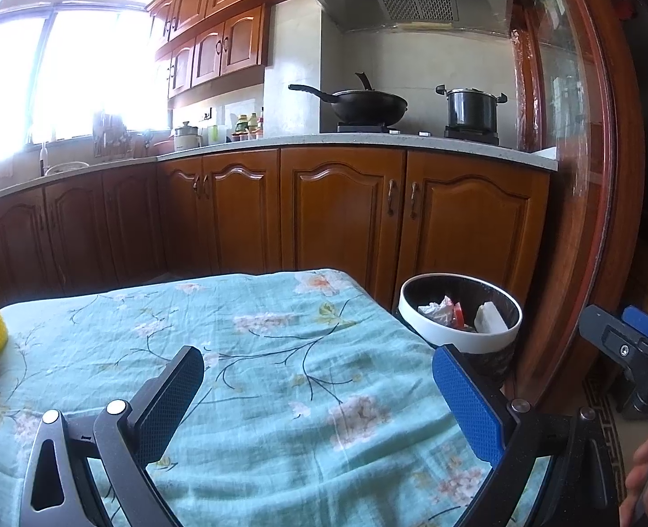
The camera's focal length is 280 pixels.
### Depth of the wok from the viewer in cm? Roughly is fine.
105 centimetres

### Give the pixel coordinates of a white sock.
not visible

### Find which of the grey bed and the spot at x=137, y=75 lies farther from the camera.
not in the image

